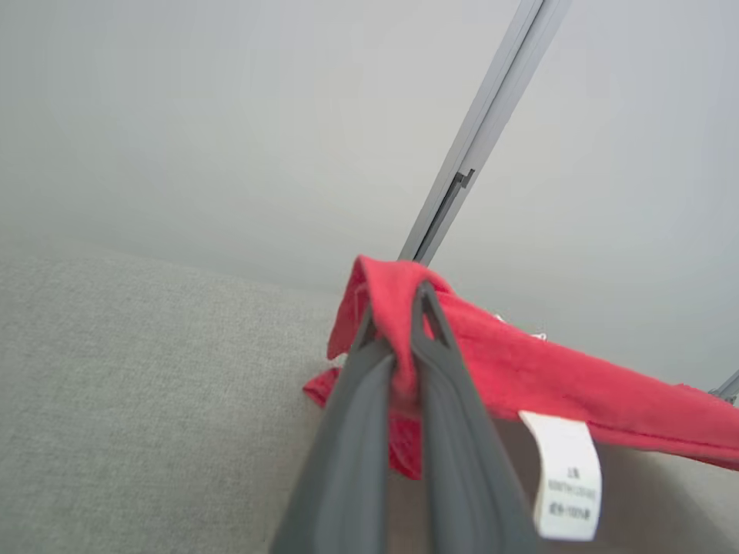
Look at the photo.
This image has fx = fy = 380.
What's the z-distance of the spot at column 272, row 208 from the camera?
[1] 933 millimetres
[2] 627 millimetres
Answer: 2
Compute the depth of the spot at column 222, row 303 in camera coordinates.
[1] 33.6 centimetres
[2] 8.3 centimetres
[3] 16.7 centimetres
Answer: 1
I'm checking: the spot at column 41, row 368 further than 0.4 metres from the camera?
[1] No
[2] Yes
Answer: 1
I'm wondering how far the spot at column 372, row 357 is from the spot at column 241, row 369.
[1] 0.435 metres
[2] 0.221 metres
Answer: 2
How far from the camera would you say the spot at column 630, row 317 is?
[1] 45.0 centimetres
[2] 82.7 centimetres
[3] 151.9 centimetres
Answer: 2
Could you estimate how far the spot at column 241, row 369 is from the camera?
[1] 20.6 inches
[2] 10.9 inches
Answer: 2
